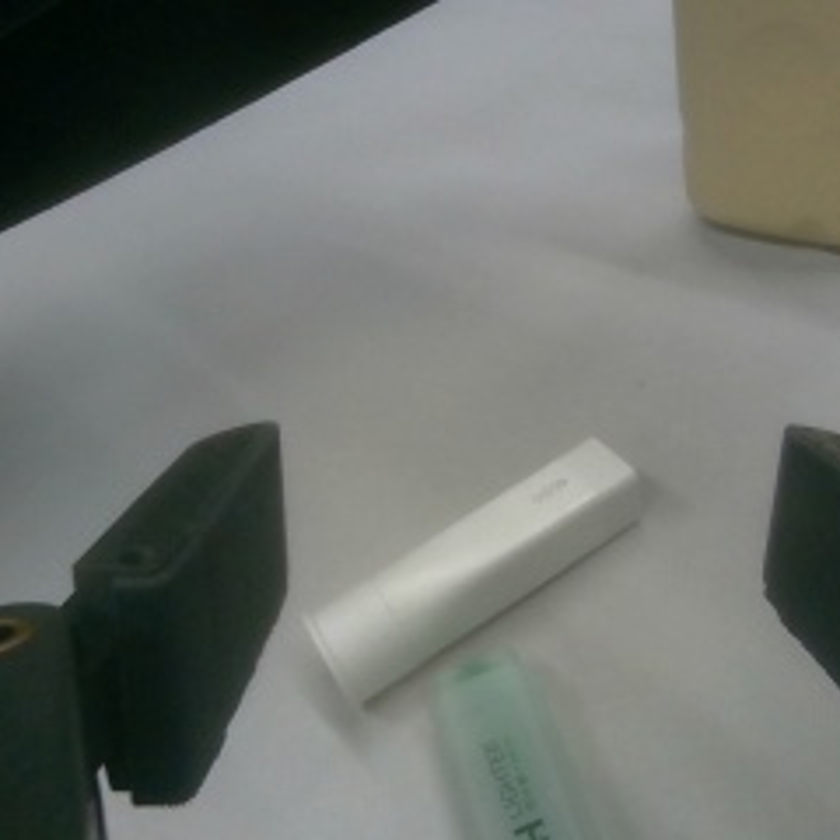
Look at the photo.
<question>How long is the white tube in actual size? (Unit: centimetres)</question>
<answer>The estimated length of the white tube is 8.8 cm.</answer>
<question>Looking at the picture, what's the actual width of the white tube? (Unit: centimetres)</question>
<answer>The white tube is roughly 2.5 cm across.</answer>
<question>Could you work out the distance between the white tube seen at x=477, y=561 and the cream cup seen at x=838, y=110? (Unit: centimetres)</question>
<answer>Measured in 3D, the distance from the white tube to the cream cup is 17.2 cm.</answer>
<question>I'd like to know which is nearer the camera: the pale green marker or the cream cup.</question>
<answer>Of the pale green marker and the cream cup, the camera is closer to the pale green marker.</answer>
<question>What distance separates the white tube from the camera? (Unit: centimetres)</question>
<answer>From the lens, the white tube is about 18.2 cm away.</answer>
